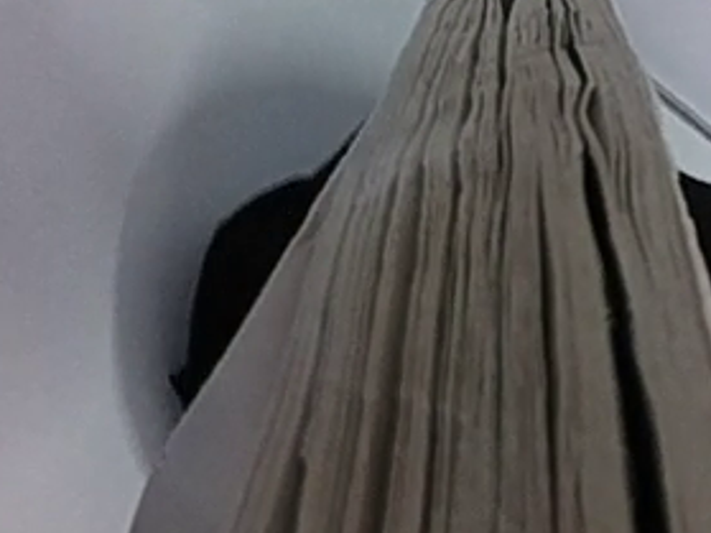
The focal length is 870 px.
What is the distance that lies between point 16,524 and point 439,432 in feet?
0.883

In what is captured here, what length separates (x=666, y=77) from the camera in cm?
81.4

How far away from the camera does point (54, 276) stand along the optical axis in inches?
13.18

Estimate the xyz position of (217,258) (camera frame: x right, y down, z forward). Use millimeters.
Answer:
(-61, -3, 385)

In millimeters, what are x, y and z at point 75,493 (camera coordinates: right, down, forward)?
(-109, 86, 316)

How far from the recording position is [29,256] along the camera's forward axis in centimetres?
32.9

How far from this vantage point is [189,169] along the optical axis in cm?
39.3

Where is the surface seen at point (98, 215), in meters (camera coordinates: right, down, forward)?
(-0.109, -0.021, 0.356)

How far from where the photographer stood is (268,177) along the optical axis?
0.423m

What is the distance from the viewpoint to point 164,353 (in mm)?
360

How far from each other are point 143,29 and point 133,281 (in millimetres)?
122

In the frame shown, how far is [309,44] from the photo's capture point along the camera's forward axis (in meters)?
0.466

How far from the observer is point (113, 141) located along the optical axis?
14.49 inches

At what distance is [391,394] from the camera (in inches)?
3.22
